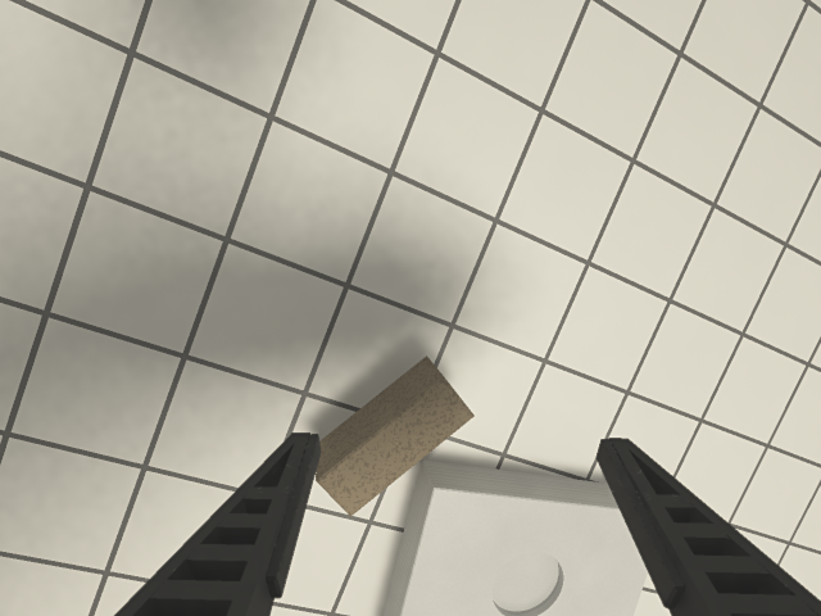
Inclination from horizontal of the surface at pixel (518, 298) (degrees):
0
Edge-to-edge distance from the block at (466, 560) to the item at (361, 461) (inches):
0.7
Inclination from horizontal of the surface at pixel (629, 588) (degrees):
0
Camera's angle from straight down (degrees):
15
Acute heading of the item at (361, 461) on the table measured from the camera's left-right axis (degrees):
37
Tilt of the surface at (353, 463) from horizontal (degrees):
1
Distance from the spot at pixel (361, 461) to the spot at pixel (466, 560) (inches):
2.8
